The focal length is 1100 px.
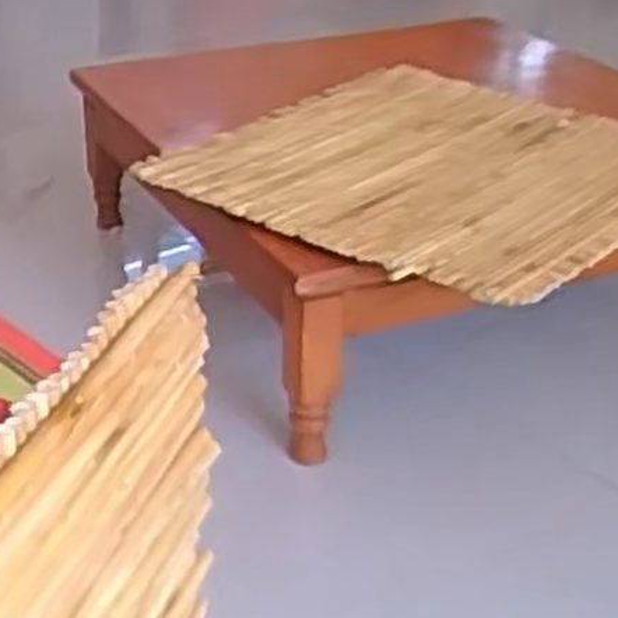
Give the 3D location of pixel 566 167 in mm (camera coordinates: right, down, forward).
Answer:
(266, -146, 1181)

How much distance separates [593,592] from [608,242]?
1.045 feet

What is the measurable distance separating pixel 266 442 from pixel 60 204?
0.748 meters

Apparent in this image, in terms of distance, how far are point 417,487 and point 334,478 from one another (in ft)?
0.266

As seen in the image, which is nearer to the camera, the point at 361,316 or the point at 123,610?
the point at 123,610

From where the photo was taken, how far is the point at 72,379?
0.386 m

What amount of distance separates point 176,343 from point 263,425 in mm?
688

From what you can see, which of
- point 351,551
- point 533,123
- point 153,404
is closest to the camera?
point 153,404

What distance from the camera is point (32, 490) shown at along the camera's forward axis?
0.349m

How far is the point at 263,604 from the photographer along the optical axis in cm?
95.5

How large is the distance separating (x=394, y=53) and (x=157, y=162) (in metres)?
0.558

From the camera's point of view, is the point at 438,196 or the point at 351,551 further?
the point at 438,196

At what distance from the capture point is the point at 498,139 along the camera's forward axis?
4.088 feet

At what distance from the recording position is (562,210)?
3.598ft

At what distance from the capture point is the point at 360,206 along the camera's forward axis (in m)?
1.087

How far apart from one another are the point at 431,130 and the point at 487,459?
389 millimetres

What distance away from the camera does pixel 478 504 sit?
1059mm

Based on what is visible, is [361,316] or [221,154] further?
[221,154]

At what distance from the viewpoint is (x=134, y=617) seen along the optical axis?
17.89 inches

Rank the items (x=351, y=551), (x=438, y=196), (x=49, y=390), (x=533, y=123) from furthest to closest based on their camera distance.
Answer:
1. (x=533, y=123)
2. (x=438, y=196)
3. (x=351, y=551)
4. (x=49, y=390)

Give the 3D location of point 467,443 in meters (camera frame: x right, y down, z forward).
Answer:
(0.160, 0.137, 1.128)

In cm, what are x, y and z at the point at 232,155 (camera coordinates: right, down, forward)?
(-8.1, -16.2, 117.6)

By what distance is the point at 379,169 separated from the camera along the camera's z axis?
1161 millimetres
